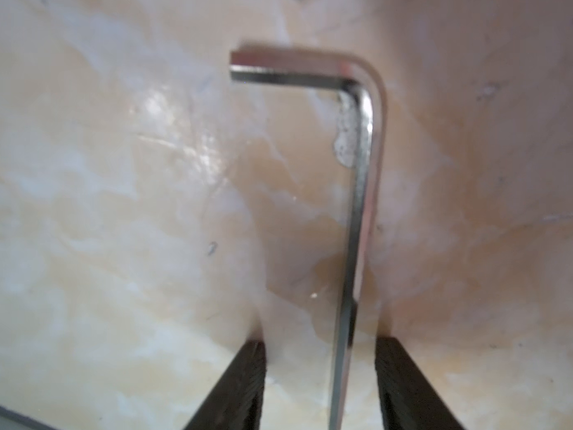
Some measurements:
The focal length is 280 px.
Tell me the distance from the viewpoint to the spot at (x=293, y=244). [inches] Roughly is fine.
3in
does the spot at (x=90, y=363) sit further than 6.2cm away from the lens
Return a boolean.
true
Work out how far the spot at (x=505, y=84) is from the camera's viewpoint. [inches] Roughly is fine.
2in
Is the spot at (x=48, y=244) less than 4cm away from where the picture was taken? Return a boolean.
false
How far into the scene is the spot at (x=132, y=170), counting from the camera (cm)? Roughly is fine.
7cm
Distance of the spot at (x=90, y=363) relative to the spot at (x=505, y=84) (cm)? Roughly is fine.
15cm
